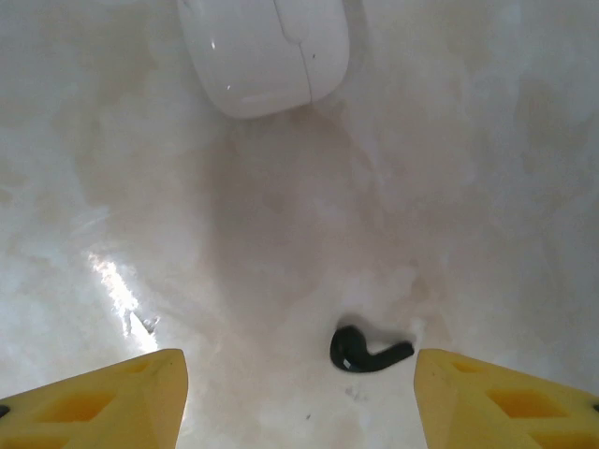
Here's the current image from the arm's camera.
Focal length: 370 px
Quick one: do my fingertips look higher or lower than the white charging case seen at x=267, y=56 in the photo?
Lower
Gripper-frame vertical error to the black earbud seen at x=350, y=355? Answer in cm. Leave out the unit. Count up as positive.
-2.6
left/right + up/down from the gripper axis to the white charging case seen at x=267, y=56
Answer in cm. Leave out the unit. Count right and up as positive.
(-0.9, 7.1)
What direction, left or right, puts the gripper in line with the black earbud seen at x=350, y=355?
right
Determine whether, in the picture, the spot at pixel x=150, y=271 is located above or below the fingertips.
Above
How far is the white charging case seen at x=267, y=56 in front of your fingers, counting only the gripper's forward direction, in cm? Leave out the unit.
4.4
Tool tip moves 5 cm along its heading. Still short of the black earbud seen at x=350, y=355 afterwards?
No
